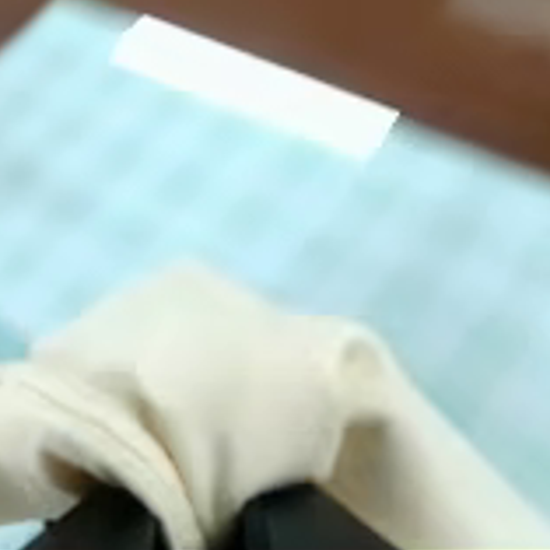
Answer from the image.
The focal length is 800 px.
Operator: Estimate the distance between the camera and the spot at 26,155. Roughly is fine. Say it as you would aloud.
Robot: eighty centimetres
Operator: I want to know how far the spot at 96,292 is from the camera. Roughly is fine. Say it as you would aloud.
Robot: seventy-one centimetres
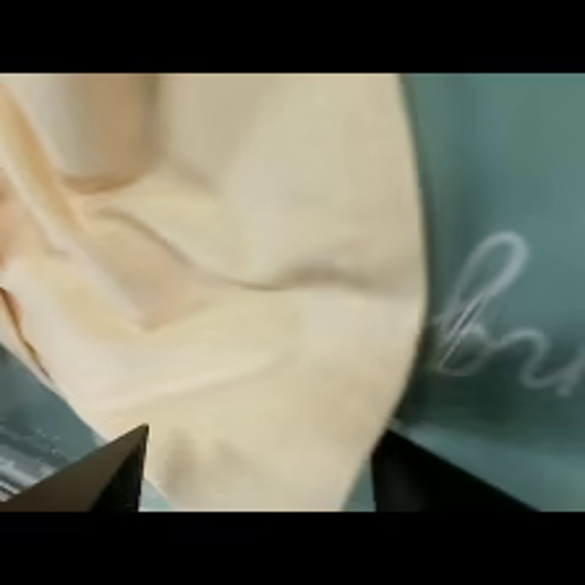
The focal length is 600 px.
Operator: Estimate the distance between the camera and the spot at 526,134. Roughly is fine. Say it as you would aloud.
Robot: eleven centimetres
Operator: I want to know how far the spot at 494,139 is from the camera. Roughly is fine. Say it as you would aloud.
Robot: eleven centimetres
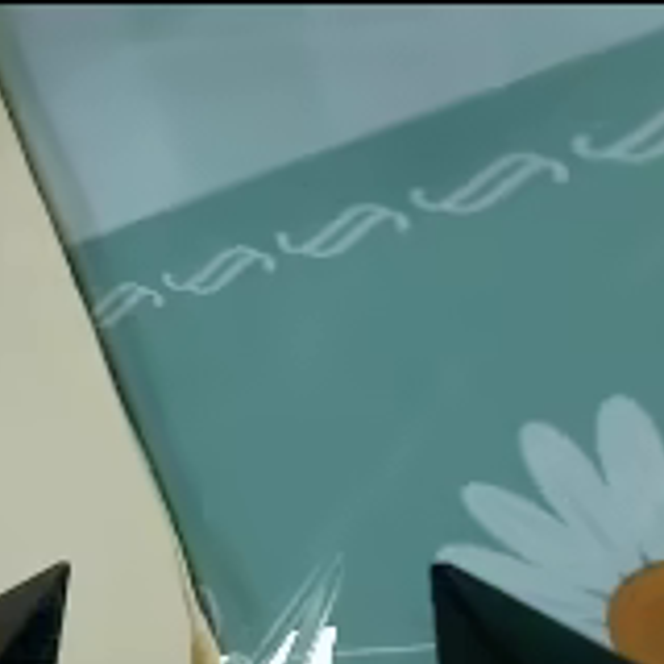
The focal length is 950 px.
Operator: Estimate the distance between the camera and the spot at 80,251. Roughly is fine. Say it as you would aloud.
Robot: twenty-six centimetres
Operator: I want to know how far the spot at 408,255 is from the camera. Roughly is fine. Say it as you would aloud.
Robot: twenty-three centimetres
